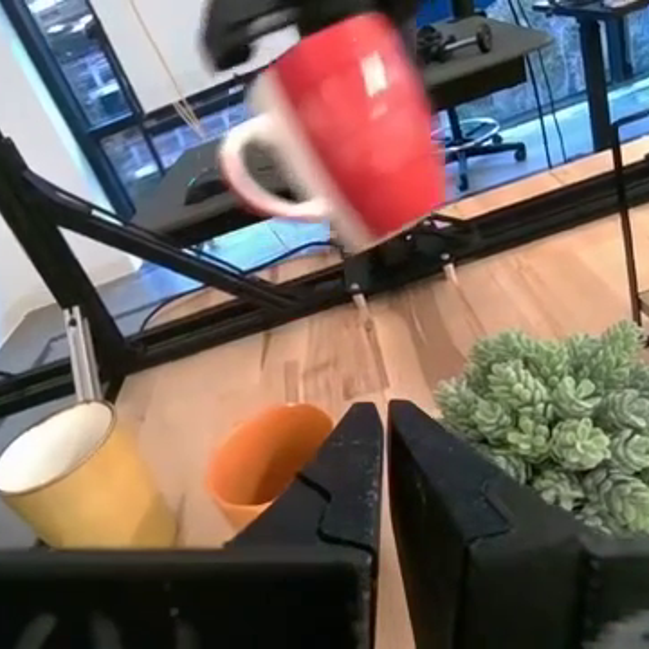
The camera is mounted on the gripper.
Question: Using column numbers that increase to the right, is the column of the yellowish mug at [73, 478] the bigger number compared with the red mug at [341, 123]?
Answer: No.

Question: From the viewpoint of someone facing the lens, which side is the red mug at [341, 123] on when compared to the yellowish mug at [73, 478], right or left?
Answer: Left.

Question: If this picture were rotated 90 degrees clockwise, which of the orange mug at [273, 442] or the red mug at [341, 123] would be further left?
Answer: The orange mug.

